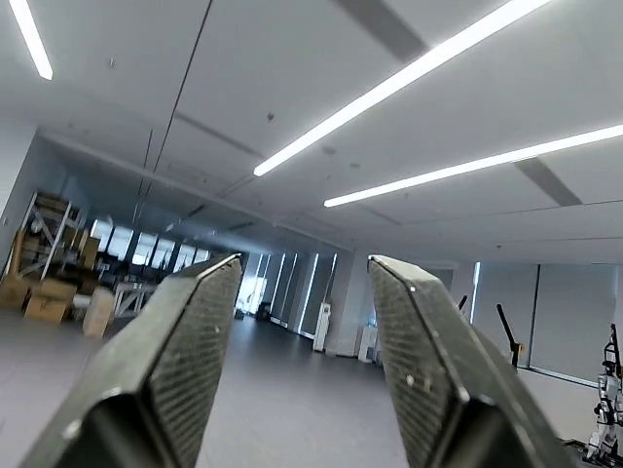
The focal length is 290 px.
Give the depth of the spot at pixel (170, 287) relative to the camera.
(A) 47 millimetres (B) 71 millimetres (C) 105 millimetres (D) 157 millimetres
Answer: (B)
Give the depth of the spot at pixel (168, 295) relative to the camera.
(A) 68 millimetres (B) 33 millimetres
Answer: (A)
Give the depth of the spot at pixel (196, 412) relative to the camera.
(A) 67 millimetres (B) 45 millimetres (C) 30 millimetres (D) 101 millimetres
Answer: (A)
